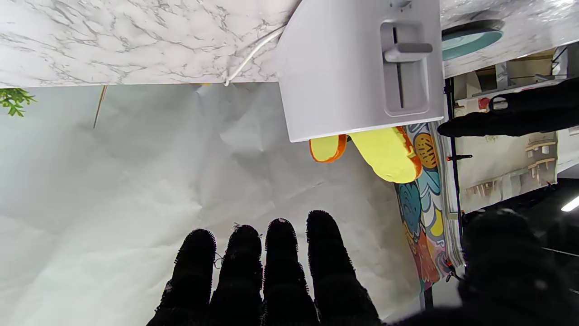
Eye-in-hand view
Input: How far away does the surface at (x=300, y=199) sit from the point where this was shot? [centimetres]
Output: 95.8 centimetres or so.
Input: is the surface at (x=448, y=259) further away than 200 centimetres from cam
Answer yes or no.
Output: No.
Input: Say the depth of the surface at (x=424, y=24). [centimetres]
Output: 24.1 centimetres from the camera.
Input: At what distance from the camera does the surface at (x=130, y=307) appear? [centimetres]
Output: 70.7 centimetres, roughly.
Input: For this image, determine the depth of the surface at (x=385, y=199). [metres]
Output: Maybe 1.132 metres.
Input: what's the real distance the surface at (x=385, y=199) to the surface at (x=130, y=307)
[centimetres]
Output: ~103.5 centimetres
